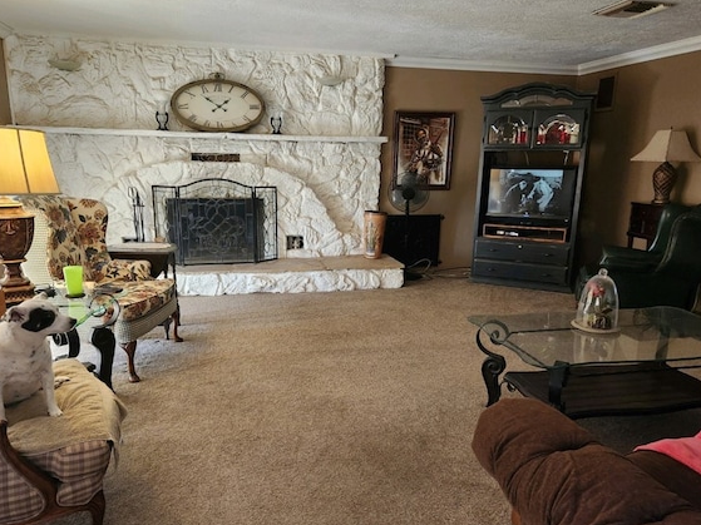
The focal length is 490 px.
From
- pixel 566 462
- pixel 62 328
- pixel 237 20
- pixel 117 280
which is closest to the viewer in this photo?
pixel 566 462

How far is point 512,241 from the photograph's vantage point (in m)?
4.87

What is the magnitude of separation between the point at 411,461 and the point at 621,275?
2431mm

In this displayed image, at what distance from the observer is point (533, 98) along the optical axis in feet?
15.5

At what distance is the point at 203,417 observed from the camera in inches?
91.0

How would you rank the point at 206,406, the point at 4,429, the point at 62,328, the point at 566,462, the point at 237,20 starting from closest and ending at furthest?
the point at 566,462 < the point at 4,429 < the point at 62,328 < the point at 206,406 < the point at 237,20

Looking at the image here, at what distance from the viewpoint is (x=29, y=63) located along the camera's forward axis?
14.2ft

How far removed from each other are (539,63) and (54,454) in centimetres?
547

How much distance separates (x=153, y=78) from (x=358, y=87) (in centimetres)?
197

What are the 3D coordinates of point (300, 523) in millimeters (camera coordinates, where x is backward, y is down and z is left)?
(-1650, 893, 172)

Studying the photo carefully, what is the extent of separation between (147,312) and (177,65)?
291cm

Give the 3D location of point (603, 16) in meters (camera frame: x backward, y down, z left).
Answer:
(-3.54, -1.74, -1.79)

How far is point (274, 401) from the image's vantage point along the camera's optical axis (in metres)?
2.49

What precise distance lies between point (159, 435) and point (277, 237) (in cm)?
302

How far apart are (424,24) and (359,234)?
218 centimetres

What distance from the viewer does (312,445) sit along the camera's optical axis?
211cm

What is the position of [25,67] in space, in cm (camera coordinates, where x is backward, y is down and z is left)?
(-431, -174, 289)

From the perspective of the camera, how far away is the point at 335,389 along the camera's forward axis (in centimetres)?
264

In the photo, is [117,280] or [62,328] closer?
[62,328]

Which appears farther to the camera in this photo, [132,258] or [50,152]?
[50,152]

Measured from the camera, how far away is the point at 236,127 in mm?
4734

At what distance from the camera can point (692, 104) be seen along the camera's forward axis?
4.21 metres

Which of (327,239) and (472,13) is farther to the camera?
(327,239)
